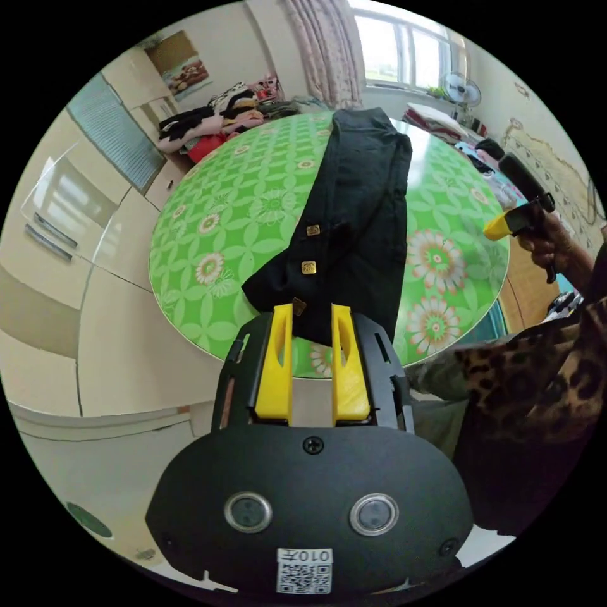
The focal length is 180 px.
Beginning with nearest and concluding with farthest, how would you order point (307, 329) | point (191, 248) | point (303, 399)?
point (307, 329), point (191, 248), point (303, 399)

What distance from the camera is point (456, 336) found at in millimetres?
198

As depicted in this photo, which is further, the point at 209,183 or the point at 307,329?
the point at 209,183

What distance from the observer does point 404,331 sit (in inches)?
8.47

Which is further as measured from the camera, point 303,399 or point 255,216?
point 303,399

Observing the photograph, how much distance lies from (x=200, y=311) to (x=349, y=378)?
28.4cm

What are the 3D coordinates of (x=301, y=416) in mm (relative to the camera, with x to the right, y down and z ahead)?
(-16, 574, 854)

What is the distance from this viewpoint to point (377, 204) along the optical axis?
26.7cm

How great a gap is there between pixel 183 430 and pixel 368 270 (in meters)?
1.427

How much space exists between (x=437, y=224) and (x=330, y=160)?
0.263 metres

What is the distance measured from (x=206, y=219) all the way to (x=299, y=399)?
2.941ft

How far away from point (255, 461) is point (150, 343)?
0.659 meters

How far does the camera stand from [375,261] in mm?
245

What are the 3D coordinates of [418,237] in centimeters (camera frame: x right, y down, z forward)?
(19.0, -12.0, 24.7)

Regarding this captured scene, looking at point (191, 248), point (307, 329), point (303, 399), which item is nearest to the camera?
point (307, 329)

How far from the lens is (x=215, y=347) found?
25.1cm

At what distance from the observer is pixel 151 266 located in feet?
1.131

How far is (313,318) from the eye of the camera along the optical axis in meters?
0.237

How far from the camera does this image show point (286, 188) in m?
0.327

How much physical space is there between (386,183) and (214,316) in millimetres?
405

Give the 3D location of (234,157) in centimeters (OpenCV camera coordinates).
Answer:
(-24.2, -52.0, 44.6)

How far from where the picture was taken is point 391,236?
252 mm

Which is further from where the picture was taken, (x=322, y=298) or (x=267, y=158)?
(x=267, y=158)
